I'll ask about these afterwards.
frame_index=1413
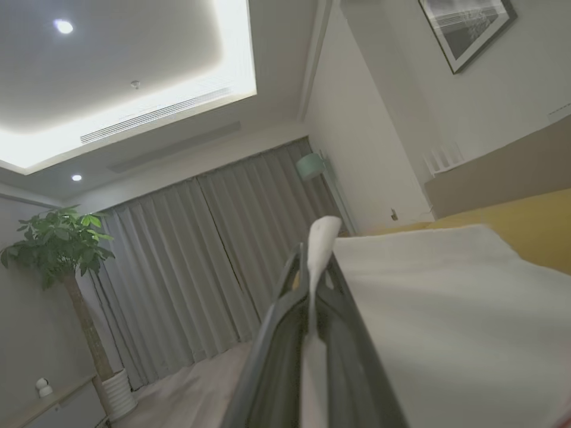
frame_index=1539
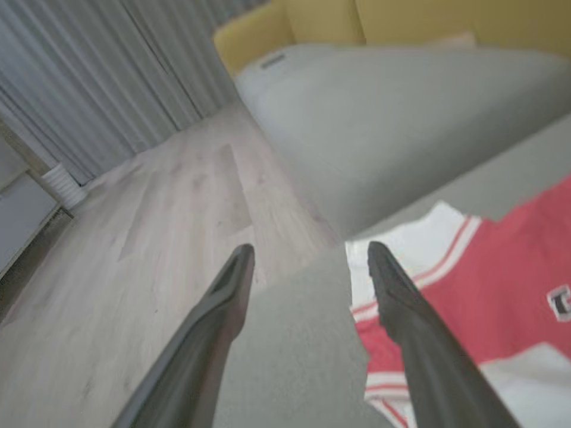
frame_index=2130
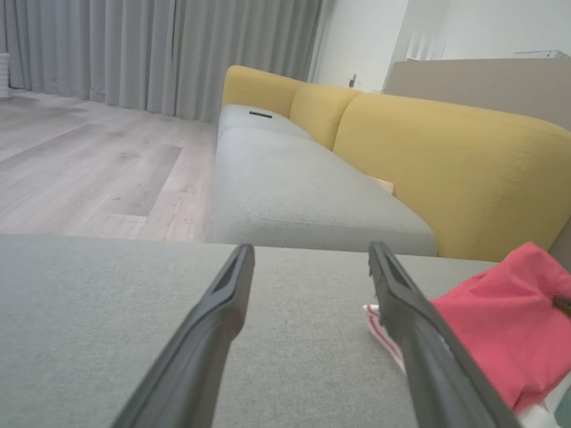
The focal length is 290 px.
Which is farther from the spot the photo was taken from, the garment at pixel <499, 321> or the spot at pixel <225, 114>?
the spot at pixel <225, 114>
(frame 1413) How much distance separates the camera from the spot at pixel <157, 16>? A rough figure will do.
2.0 m
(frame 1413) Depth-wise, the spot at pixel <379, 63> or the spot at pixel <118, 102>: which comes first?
the spot at pixel <379, 63>
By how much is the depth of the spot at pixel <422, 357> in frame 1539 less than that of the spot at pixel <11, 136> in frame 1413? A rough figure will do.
2.5 m
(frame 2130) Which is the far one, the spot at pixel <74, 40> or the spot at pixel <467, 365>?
the spot at pixel <74, 40>
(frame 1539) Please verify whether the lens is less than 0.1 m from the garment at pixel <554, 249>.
nope
